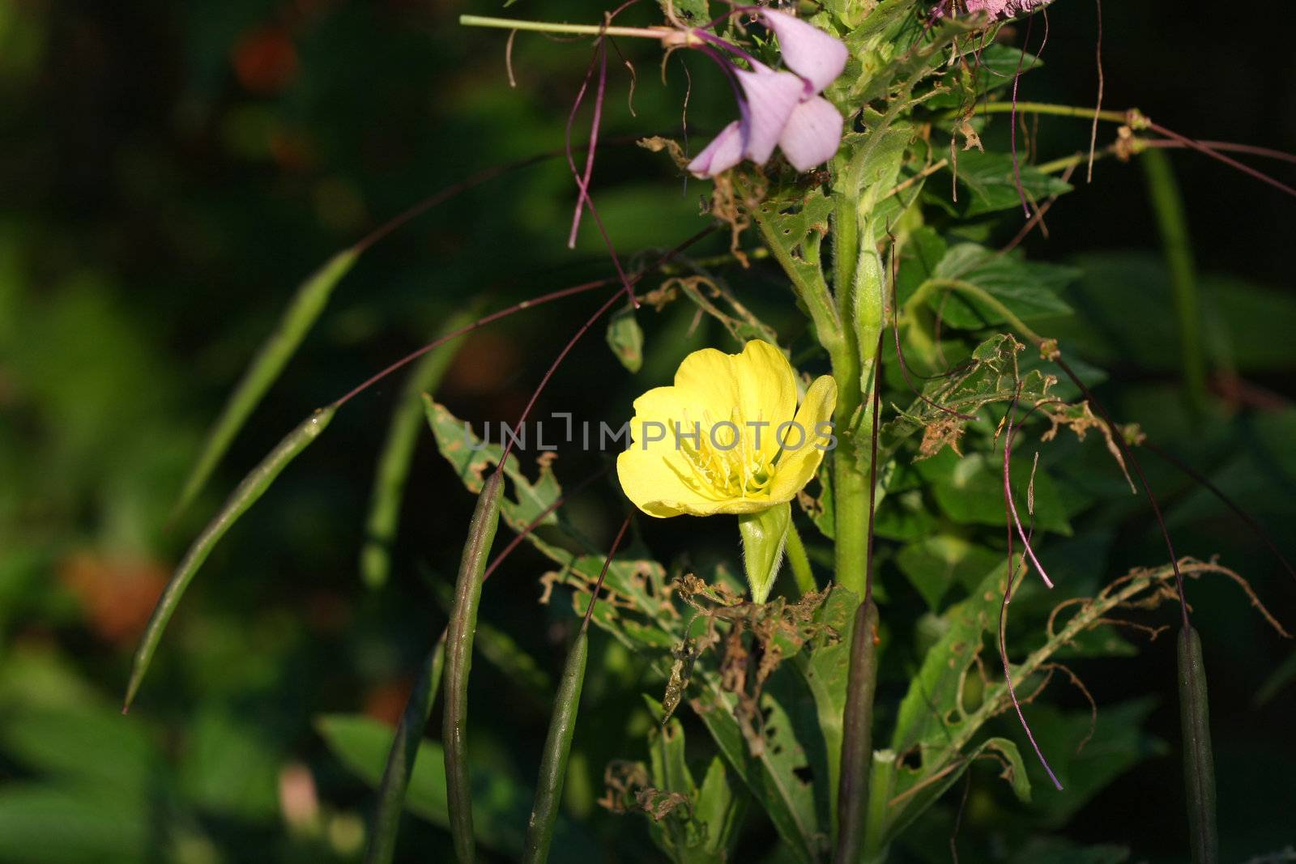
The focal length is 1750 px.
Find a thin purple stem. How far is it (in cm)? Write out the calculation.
Position in the image: (1003, 632)
Endpoints: (1015, 395), (1058, 788)
Size in the image = √((1058 - 1015)² + (788 - 395)²) = 395 px
Real size ≈ 7.3 cm
Depth = focal length · real size / size in the image = 1750 · 7.3 / 395 = 32.3 cm
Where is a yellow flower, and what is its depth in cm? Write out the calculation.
Position in the image: (726, 434)
Endpoints: (620, 475), (835, 393)
Size in the image = √((835 - 620)² + (475 - 393)²) = 230 px
Real size ≈ 4.3 cm
Depth = focal length · real size / size in the image = 1750 · 4.3 / 230 = 32.7 cm
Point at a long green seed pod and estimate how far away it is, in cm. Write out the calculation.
Position in the image: (215, 534)
Endpoints: (122, 710), (330, 407)
Size in the image = √((330 - 122)² + (710 - 407)²) = 368 px
Real size ≈ 6.7 cm
Depth = focal length · real size / size in the image = 1750 · 6.7 / 368 = 31.9 cm
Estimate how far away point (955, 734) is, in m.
0.333
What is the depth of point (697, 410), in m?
0.330
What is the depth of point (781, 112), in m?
0.275
